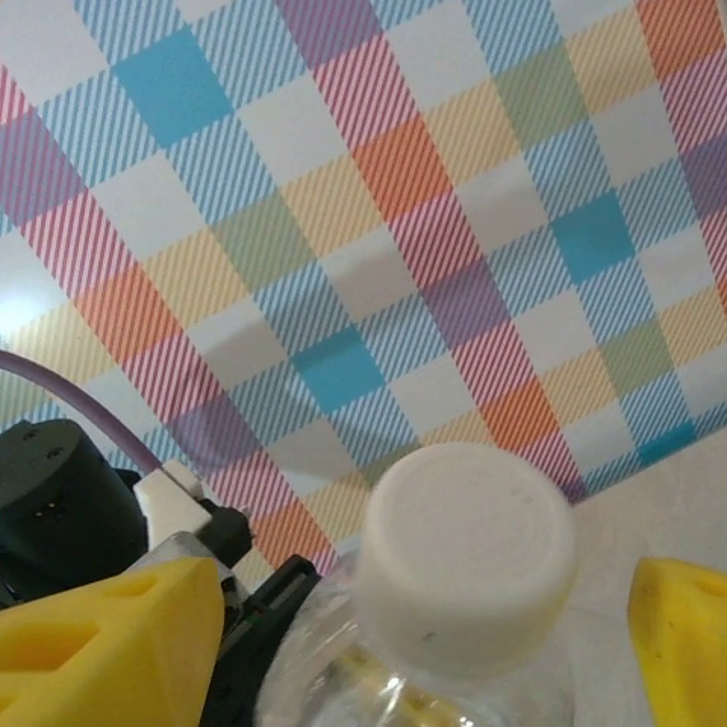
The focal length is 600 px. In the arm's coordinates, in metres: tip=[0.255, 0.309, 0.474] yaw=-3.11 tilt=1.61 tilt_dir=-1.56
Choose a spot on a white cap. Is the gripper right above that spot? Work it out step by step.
White cap: pixel (465, 556)
Where the gripper would land: (426, 590)
Error right in the picture ≈ 0.010 m
Error up in the picture ≈ -0.007 m (measured parallel to the ground, though from here the point appears above the landing spot)
Picture right, in the arm's axes = (cos(yaw), sin(yaw)) = (cos(-3.11), sin(-3.11)) = (-1.000, -0.032)
Picture up, in the arm's axes = (-sin(yaw), cos(yaw)) = (0.032, -1.000)
Move = error right · picture right + error up · picture up = 0.010 · (-1.000, -0.032) + (-0.007) · (0.032, -1.000) = (-0.010, 0.007) m
Goal = tip + move = (0.255, 0.309) + (-0.010, 0.007) = (0.245, 0.316) m
Distance to move = √((-0.010)² + 0.007²) = 0.012 m
Lined up (within 0.02 m)? 0.012 < 0.02, so yes
